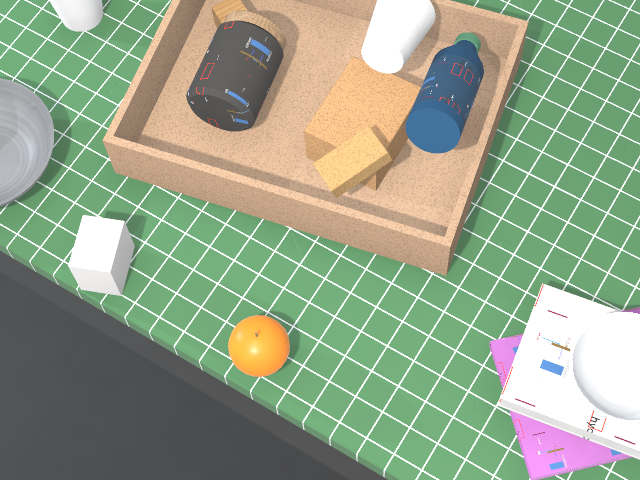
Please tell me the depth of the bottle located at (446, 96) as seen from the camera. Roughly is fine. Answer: The camera is 1.3 meters from the bottle located at (446, 96).
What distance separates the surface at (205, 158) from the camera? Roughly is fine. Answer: The camera is 1.4 meters from the surface at (205, 158).
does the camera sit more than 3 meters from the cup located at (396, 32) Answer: No.
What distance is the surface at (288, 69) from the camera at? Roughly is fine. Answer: The depth is 1.5 meters.
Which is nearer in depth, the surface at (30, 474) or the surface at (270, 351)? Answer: The surface at (270, 351) is closer to the camera.
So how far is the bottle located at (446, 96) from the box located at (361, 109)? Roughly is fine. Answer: Looks like 0.1 meters.
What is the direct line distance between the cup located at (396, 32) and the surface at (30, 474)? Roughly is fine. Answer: Roughly 1.2 meters in a straight line.
